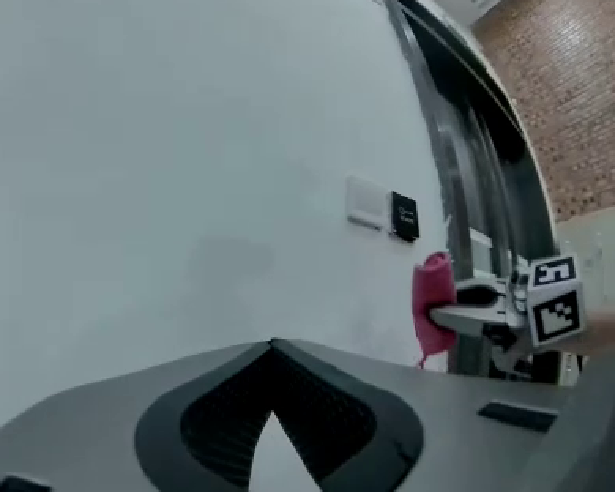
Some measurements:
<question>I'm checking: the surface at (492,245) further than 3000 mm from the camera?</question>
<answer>no</answer>
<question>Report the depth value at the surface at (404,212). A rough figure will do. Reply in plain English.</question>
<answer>473 mm.</answer>
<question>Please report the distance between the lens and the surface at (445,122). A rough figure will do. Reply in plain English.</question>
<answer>Estimated at 633 mm.</answer>
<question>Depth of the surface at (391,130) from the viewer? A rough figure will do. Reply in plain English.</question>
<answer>Estimated at 532 mm.</answer>
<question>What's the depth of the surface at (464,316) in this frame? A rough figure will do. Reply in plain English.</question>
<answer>The camera is 281 mm from the surface at (464,316).</answer>
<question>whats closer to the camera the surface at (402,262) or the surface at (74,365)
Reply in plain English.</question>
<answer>Should be the surface at (74,365).</answer>
